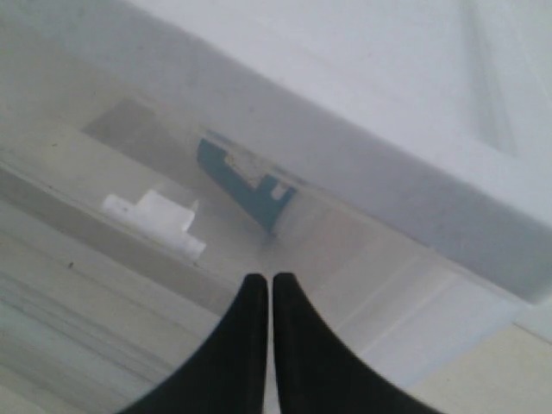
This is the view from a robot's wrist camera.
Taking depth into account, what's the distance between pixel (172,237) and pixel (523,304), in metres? 0.087 metres
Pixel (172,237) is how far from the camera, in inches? 4.7 inches
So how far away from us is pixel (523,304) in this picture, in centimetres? 9.2 centimetres
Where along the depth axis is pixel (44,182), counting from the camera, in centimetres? 14.0 centimetres
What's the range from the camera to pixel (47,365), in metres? 0.212 metres
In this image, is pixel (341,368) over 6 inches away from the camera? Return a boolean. false
